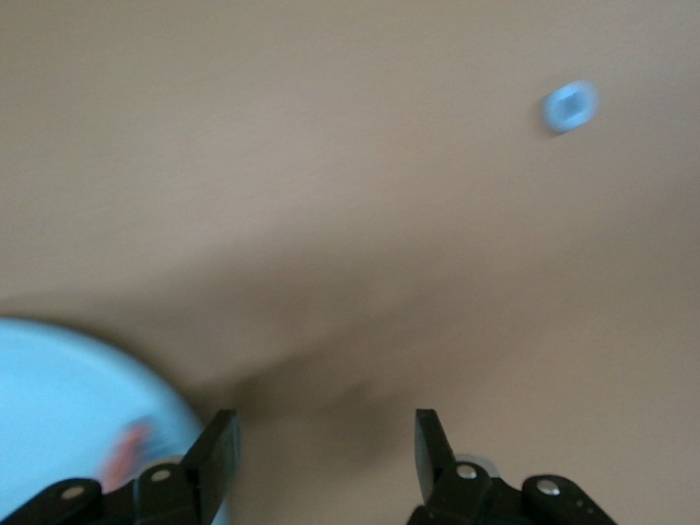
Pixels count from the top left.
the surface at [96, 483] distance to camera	4 inches
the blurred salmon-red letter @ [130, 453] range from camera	8 inches
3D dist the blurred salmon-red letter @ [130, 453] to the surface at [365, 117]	8 inches
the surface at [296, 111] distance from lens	8 inches
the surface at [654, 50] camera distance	10 inches
